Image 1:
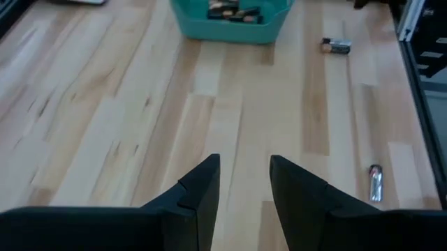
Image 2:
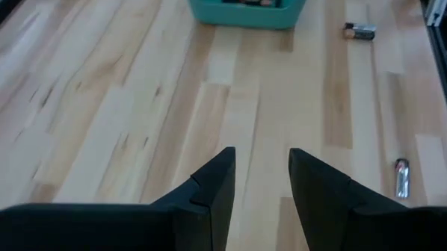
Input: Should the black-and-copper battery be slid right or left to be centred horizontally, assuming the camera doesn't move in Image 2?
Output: left
